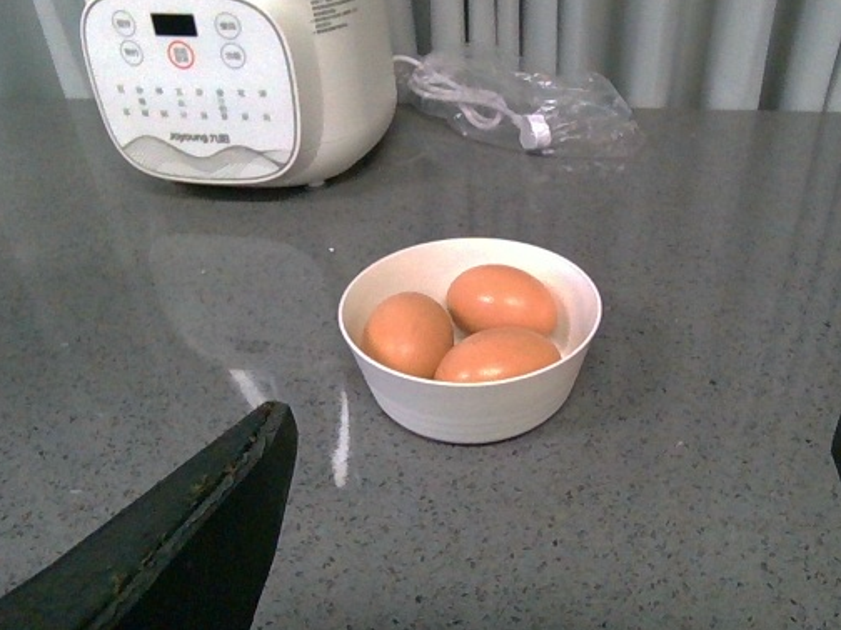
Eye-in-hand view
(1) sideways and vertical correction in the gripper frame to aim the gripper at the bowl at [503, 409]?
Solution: The gripper should go 0.7 cm to the left and 11.2 cm down.
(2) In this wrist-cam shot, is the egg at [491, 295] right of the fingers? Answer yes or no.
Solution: No
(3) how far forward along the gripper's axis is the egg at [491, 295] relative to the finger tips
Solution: Roughly 19.8 cm.
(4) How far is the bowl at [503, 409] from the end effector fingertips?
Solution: It's 17.0 cm.
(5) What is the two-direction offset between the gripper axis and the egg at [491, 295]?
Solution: Aligning the claw with the egg at [491, 295] in the gripper frame takes 1.2 cm to the left and 10.2 cm down.
